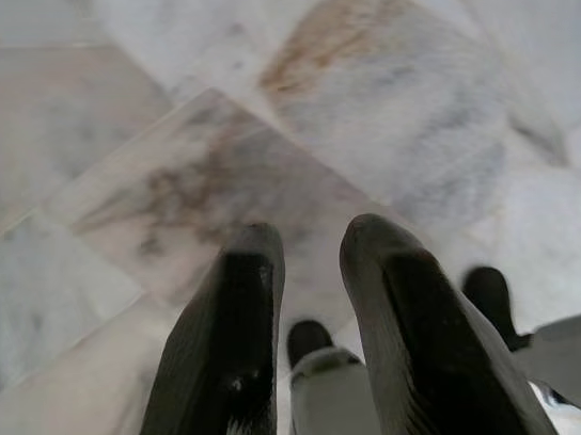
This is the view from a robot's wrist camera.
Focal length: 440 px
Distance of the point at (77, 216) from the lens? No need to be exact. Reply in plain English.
Maybe 68 cm.
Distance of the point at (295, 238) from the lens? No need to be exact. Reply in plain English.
Maybe 68 cm.
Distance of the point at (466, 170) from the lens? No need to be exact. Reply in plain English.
Maybe 69 cm.
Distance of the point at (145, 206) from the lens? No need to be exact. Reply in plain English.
Maybe 68 cm.
